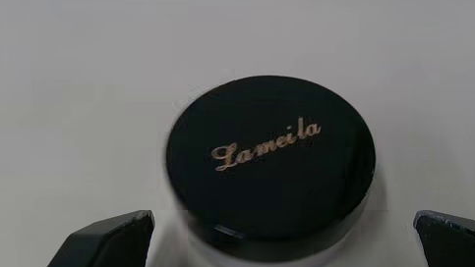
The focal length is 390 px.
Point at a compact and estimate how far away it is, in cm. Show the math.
Pixel: (271, 154)
Opposite edges: (183, 212), (370, 132)
Span in the image = sqrt((370 - 183)^2 + (212 - 132)^2) = 203 px
Actual span: about 4.9 cm
Distance from the camera = focal length * actual span / span in the image = 390 * 4.9 / 203 = 9.4 cm
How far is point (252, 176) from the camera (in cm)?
9.2
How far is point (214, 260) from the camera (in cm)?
10.5
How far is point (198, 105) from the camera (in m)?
0.102
